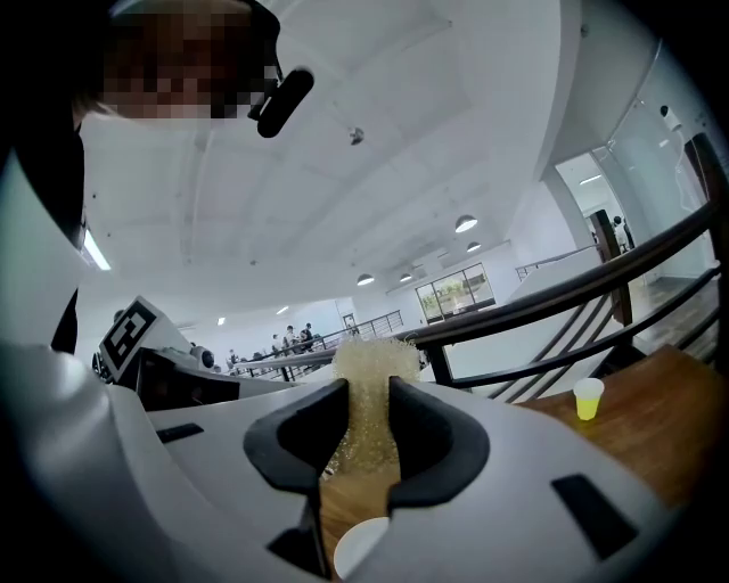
Which of the surface at x=291, y=163 and the sponge is at the front, depth-wise?
Answer:
the sponge
Give the depth of the surface at x=415, y=150 relative to the camera. Spell it out.
Answer:
two hundred sixty-five centimetres
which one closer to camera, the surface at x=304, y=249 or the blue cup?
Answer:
no blue cup in view
